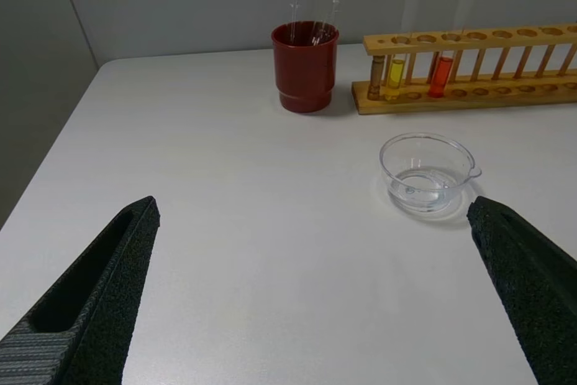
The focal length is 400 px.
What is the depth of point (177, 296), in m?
0.334
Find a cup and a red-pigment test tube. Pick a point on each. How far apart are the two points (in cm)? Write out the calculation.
Cup: at (304, 61), depth ≈ 46.8 cm
Red-pigment test tube: at (445, 61), depth ≈ 47.9 cm
Offset in the image plane ≈ 17.0 cm
Depth offset = 47.9 - 46.8 = 1.1 cm
Straight-line distance = √(offset in the image plane² + depth offset²) = √(17.0² + 1.1²) = 17.0 cm
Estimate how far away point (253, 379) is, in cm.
28.0
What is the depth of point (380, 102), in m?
0.509
